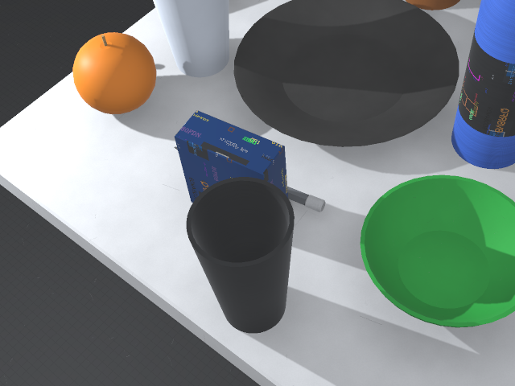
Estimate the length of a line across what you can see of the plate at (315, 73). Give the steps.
Actual size ≈ 19.4 cm
Edges: (234, 73), (458, 73)
Size in pixels = 458 - 234 = 224 px
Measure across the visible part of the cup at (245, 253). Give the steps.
Actual size ≈ 6.0 cm
Edges: (205, 273), (292, 232)
Size in pixels = √((292 - 205)² + (273 - 232)²) = 96 px
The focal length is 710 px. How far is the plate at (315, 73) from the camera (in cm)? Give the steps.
Depth = focal length × actual size / size in pixels = 710 × 19.4 / 224 = 61.5 cm
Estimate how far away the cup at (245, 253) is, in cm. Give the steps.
Depth = focal length × actual size / size in pixels = 710 × 6.0 / 96 = 44.4 cm
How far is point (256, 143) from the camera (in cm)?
50.3
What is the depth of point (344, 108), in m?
0.623
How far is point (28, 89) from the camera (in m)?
1.560
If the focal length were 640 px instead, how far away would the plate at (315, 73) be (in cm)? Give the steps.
Depth = focal length × actual size / size in pixels = 640 × 19.4 / 224 = 55.4 cm
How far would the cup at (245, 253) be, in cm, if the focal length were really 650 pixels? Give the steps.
Depth = focal length × actual size / size in pixels = 650 × 6.0 / 96 = 40.6 cm
